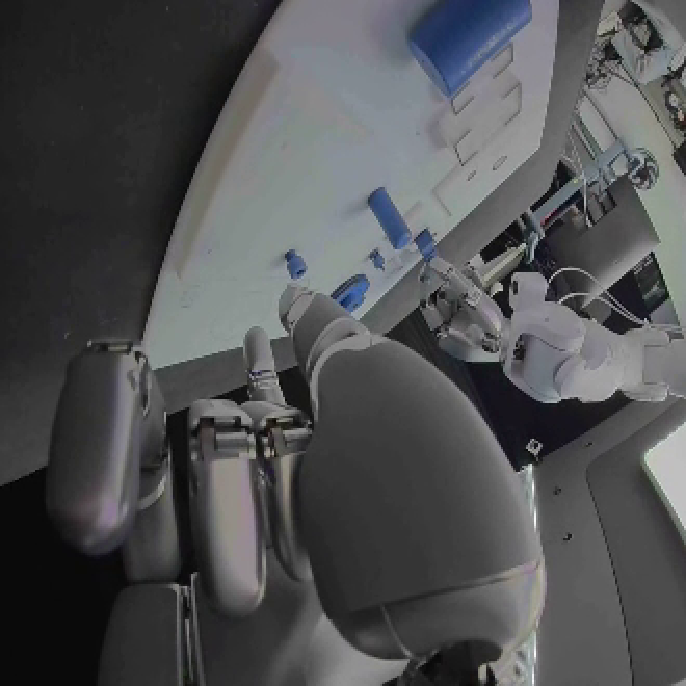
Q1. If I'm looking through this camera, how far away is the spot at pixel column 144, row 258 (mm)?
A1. 137

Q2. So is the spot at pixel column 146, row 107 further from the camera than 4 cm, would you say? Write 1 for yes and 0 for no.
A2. 1

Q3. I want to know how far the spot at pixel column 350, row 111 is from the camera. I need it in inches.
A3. 5.1

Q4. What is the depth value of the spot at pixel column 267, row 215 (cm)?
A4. 14.8

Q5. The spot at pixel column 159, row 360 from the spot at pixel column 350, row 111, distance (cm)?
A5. 21.1

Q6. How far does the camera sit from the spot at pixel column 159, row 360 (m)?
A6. 0.210

